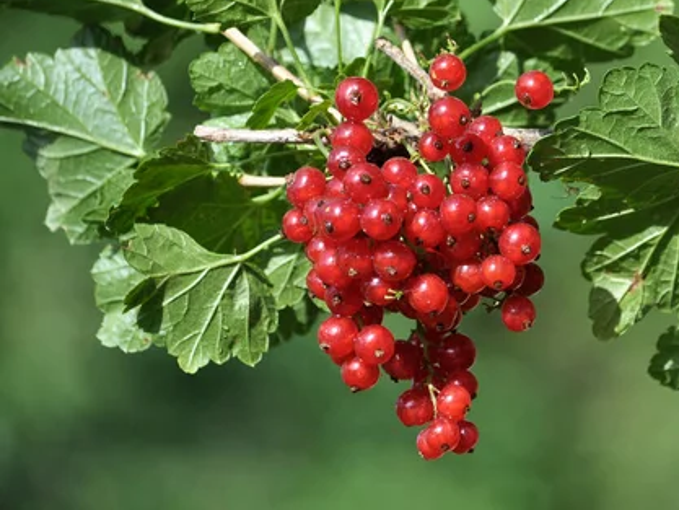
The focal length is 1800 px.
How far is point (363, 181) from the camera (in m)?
0.367
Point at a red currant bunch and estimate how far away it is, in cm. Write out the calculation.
Location: (419, 253)
Endpoints: (425, 458), (432, 64)
Size in the image = sqrt((432 - 425)^2 + (458 - 64)^2) = 394 px
Actual size ≈ 8.3 cm
Depth = focal length * actual size / size in the image = 1800 * 8.3 / 394 = 37.9 cm
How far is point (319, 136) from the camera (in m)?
0.397
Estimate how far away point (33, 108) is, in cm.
44.3
